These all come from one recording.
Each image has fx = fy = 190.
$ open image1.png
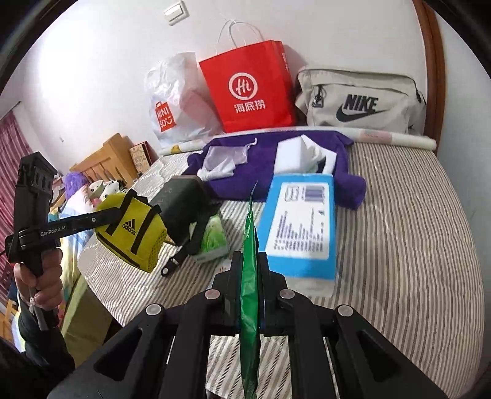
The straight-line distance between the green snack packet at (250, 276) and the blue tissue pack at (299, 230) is 120 millimetres.
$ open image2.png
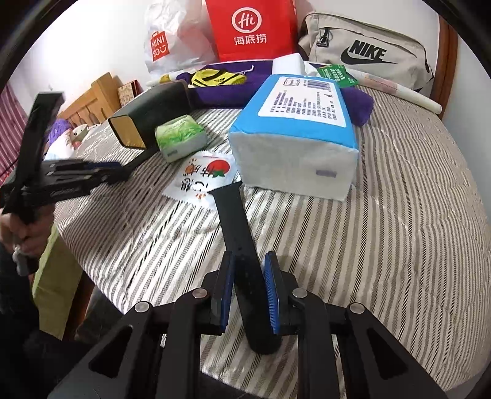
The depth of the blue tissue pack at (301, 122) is 114 millimetres.
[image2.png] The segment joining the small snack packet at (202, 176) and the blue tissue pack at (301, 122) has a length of 105 millimetres.
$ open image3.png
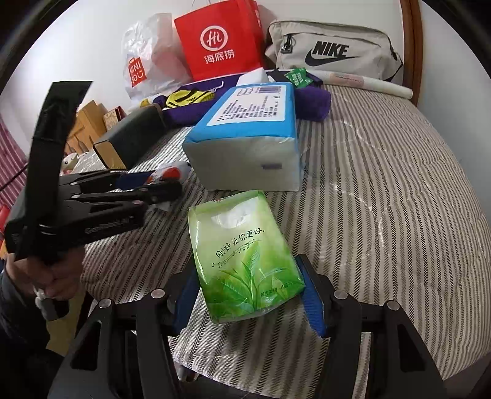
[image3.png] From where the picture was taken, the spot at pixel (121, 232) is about 108 millimetres away.
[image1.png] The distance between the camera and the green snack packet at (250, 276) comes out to 86 millimetres.
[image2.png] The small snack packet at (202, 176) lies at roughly 177 millimetres from the camera.
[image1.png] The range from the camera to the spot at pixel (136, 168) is 985 millimetres.
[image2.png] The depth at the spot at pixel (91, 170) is 160 millimetres.
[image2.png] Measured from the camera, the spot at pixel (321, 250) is 126 millimetres away.
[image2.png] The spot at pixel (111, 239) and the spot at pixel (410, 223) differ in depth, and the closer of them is the spot at pixel (410, 223).
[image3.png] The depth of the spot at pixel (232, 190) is 172 millimetres.
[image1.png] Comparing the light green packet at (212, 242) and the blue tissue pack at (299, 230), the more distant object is the light green packet.
